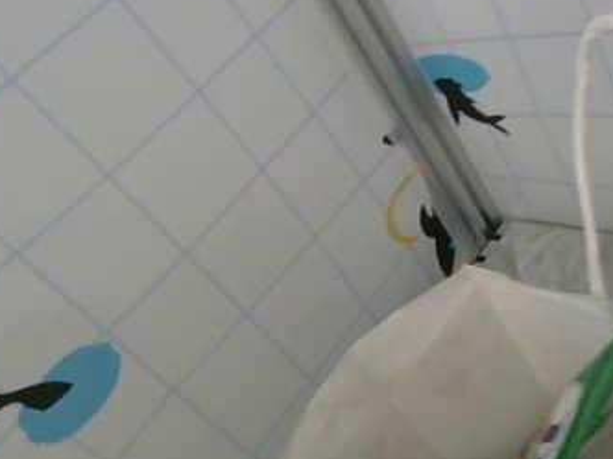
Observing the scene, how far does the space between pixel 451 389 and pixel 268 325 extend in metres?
0.35

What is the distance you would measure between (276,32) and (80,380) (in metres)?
0.31

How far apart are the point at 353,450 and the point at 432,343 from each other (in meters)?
0.05

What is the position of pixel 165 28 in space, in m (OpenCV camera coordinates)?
(-0.101, -0.144, 0.537)

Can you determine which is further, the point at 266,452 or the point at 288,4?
the point at 266,452

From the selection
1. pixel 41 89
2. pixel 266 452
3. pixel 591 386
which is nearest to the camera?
pixel 591 386

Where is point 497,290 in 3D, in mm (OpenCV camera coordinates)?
(72, 23, 267)

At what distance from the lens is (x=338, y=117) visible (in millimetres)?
637

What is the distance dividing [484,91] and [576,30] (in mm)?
120

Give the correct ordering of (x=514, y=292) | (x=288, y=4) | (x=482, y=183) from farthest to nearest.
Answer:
(x=482, y=183) > (x=288, y=4) > (x=514, y=292)

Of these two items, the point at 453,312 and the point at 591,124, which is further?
the point at 591,124

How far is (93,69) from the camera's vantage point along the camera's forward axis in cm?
51.0

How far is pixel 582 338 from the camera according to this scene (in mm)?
250

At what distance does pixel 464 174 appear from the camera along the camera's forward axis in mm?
703

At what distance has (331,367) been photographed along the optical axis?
670mm

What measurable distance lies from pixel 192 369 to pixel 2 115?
0.775ft

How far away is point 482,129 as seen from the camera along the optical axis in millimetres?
650

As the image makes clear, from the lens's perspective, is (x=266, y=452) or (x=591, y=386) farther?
(x=266, y=452)

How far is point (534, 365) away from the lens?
29.5 centimetres

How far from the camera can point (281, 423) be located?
644 mm

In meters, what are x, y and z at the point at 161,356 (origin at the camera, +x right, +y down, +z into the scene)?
(-0.111, 0.099, 0.566)

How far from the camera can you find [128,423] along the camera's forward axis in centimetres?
55.6

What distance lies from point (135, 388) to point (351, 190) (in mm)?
252
